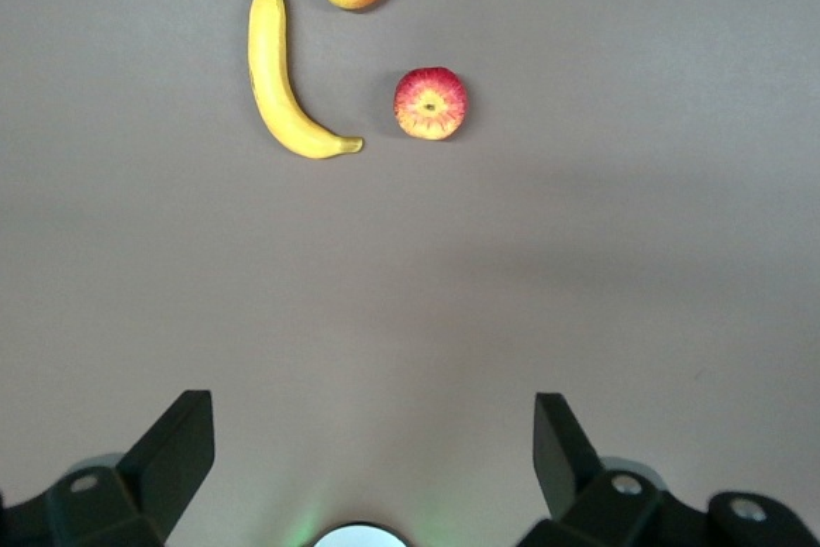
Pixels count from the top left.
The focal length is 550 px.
Question: How far does the small red apple near column 429, row 99 sit from the gripper fingertips? Answer in a sentence.
Answer: I estimate 408mm.

Question: In this camera frame, is the banana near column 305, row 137 above or below where the gripper is pointing, i.e. should it move up or down? Answer in a sentence.
Answer: Move up in the image.

Question: 200mm forward along the gripper axis — would that still leave it short of the banana?
Answer: yes

Question: How far left or right should I steer the arm to line up with the banana? Answer in a sentence.
Answer: I'd say 98mm to the left.

